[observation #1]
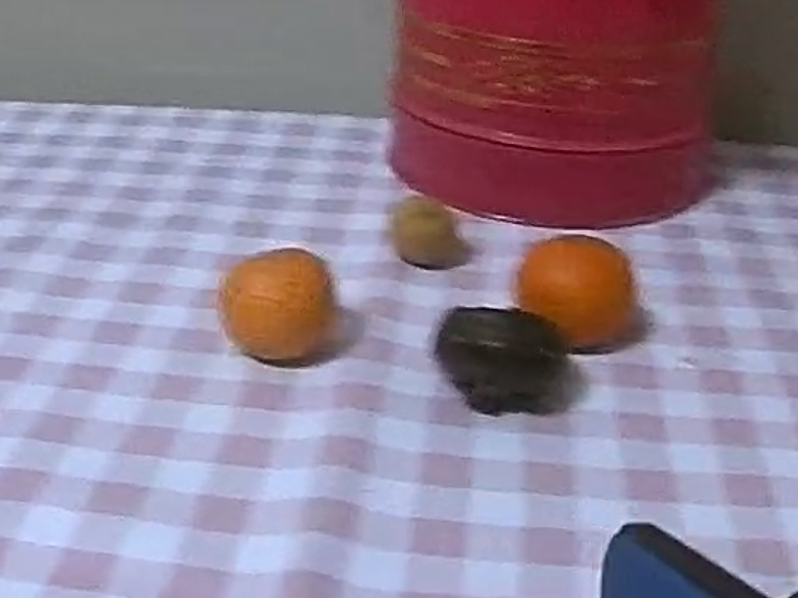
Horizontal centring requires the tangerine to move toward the left.
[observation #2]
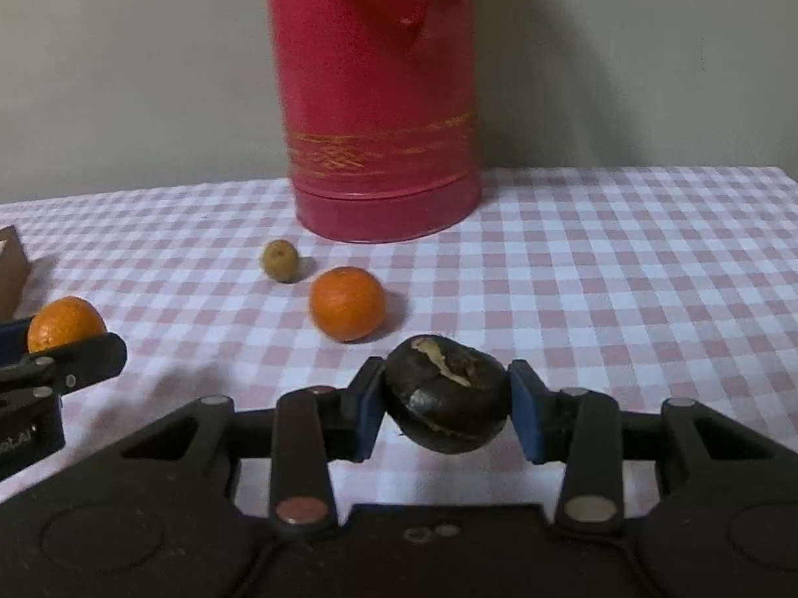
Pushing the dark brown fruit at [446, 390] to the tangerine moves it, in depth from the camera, farther
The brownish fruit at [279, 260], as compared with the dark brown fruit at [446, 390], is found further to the left in the image.
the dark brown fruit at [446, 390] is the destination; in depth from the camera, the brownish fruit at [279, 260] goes closer
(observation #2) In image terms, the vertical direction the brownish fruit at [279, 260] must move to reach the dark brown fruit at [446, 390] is down.
